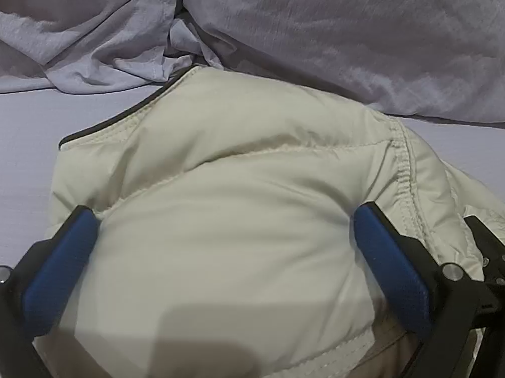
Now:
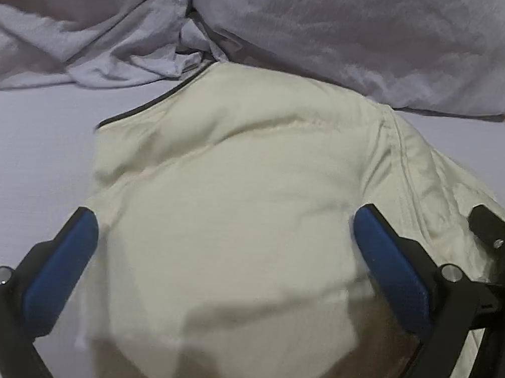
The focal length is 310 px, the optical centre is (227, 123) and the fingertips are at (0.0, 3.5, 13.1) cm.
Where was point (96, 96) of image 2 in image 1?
[79, 101]
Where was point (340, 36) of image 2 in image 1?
[343, 36]
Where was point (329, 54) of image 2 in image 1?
[332, 56]
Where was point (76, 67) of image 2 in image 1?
[56, 71]
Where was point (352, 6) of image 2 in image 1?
[356, 1]
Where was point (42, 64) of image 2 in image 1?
[21, 68]
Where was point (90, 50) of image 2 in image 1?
[71, 53]
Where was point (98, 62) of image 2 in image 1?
[79, 65]
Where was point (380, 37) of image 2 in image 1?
[387, 36]
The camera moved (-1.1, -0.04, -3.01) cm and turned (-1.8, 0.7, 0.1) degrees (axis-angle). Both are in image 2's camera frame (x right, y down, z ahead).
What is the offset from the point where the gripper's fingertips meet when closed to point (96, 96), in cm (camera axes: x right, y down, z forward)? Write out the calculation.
Match in image 1: (79, 101)
Lens distortion: too large to triangulate
Depth ≈ 28.0 cm
Right of the camera ≈ -12.7 cm
Down from the camera ≈ -2.7 cm
Offset = (right, down, depth) - fingertips = (-12.7, -2.7, 28.0) - (0.0, 3.5, 13.1) = (-12.7, -6.2, 14.9) cm
Would the fingertips close on that exact spot? no
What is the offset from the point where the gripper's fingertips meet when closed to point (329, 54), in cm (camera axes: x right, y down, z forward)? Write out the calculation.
Match in image 1: (332, 56)
Lens distortion: small
Corrected for the turn = (332, 56) rotated by (1.8, -0.7, -0.1) degrees = (328, 46)
Shift in y = 46 - 54 = -8 px, too small to triangulate
Depth ≈ 30.4 cm
Right of the camera ≈ 10.7 cm
Down from the camera ≈ -7.2 cm
Offset = (right, down, depth) - fingertips = (10.7, -7.2, 30.4) - (0.0, 3.5, 13.1) = (10.7, -10.7, 17.3) cm
Would the fingertips close on that exact spot? no
